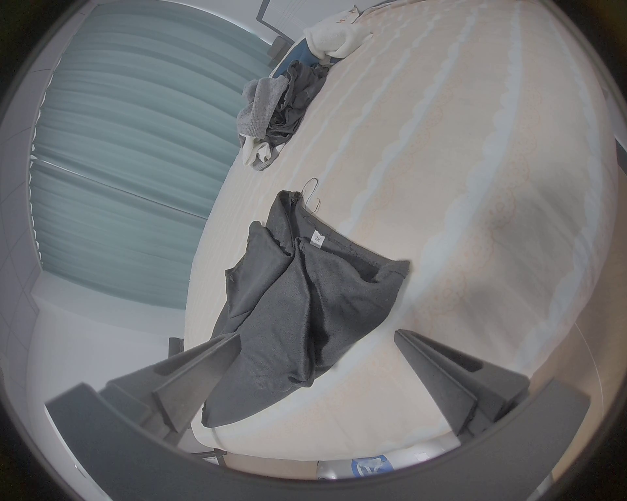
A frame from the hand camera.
camera depth of pixel [177, 292]: 189.9cm.
additional distance pixel [226, 146] beyond pixel [303, 323]: 111.3cm.
distance from camera to pixel [243, 100]: 105.0cm.
pixel [187, 162] vs pixel [277, 140] nearer: Pixel [277, 140].
depth at pixel [225, 140]: 120.6cm.
